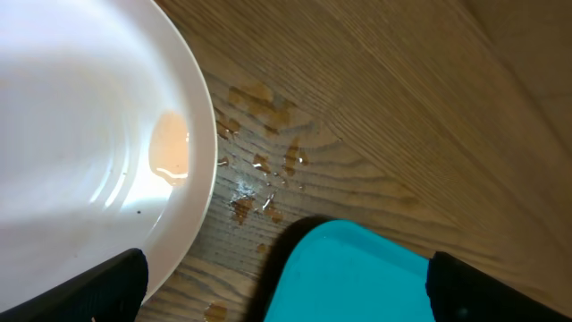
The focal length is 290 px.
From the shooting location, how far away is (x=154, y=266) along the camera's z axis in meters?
0.149

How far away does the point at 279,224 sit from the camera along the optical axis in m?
0.206

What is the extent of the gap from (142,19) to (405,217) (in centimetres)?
26.1

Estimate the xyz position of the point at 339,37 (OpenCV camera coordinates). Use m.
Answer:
(0.043, -0.104, 0.242)

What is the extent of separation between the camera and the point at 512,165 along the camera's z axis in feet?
1.315

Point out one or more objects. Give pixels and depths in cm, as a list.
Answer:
- top plate (72, 153): 14.4 cm
- pale orange puddle (170, 147): 16.3 cm

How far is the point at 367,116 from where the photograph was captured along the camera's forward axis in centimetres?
25.5

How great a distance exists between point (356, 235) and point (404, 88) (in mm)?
154

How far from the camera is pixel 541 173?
0.452 metres

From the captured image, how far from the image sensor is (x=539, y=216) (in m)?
0.442

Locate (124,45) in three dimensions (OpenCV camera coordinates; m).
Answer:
(-0.086, -0.062, 0.152)

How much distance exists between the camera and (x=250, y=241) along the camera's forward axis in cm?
19.4

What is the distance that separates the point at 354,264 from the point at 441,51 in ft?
0.820

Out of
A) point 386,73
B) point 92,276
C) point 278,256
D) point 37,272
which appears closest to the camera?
point 92,276

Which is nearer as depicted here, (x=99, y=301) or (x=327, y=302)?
(x=99, y=301)

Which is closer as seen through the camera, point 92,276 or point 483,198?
point 92,276

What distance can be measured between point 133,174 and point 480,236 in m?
0.382

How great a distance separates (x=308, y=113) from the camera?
22.2cm
